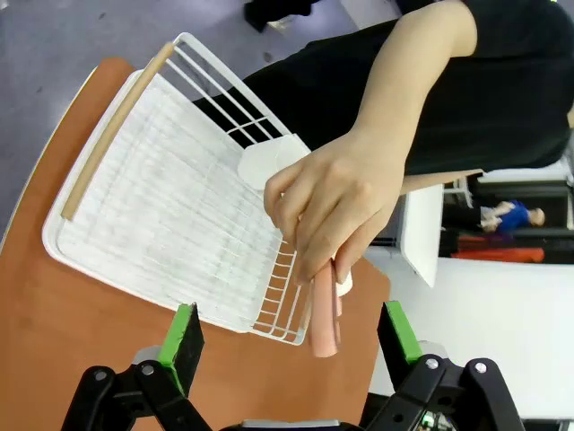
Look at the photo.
How far are the rack at (x=152, y=206) and the surface at (x=395, y=328) from each other? Roughly is fine. Spell it out.
Answer: seventeen inches
Which one is more distant from the lens: the rack at (x=152, y=206) or the surface at (x=395, y=328)?
Answer: the rack at (x=152, y=206)
Estimate how far from the lens the surface at (x=381, y=366) is. Roughly is fine. Spell it out.
Answer: sixty-eight inches
depth check: the surface at (x=447, y=217) vs the surface at (x=174, y=25), which is farther
Answer: the surface at (x=447, y=217)
Which is more close to camera, the surface at (x=65, y=33) or the surface at (x=89, y=102)?
Answer: the surface at (x=89, y=102)
